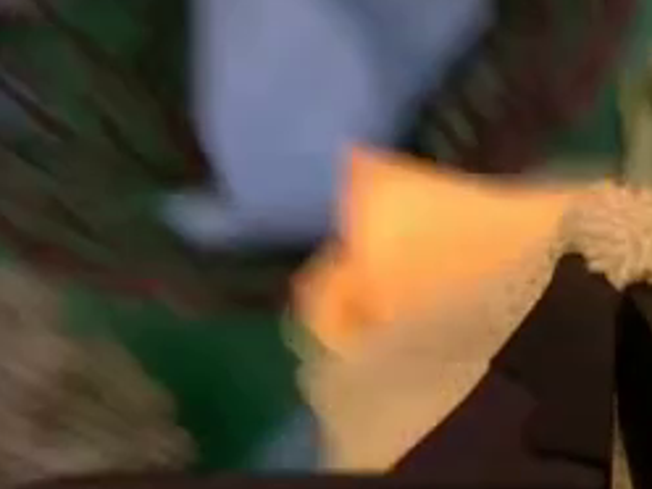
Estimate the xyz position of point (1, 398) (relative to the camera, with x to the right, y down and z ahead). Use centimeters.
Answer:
(-10.5, 5.0, 32.3)

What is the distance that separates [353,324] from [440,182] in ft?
0.174

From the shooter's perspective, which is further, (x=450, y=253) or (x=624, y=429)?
(x=450, y=253)

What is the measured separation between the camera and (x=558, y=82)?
36.2 cm

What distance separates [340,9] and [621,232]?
1.024ft

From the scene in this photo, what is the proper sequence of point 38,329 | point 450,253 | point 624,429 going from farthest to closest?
point 38,329 → point 450,253 → point 624,429

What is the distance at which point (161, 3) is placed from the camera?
468 mm

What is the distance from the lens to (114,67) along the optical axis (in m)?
0.455

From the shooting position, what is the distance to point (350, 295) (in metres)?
0.275

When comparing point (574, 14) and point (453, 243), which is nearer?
point (453, 243)

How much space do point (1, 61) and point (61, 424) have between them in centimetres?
18.0

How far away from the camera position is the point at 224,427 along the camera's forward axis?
1.335ft

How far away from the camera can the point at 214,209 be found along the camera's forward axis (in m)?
0.371

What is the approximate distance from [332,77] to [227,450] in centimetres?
17.1

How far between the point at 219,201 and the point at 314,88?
6.2 cm

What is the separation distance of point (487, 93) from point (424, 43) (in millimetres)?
39

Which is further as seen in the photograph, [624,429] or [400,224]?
[400,224]

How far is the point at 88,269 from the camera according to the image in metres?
0.341

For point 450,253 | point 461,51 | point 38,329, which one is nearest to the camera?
point 450,253

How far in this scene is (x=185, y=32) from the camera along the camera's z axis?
0.463 m

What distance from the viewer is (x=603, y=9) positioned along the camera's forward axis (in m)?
0.352

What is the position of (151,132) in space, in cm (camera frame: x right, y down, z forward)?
(-8.3, -5.6, 44.6)

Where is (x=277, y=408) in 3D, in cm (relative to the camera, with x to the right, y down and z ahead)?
(-1.9, 7.2, 40.1)
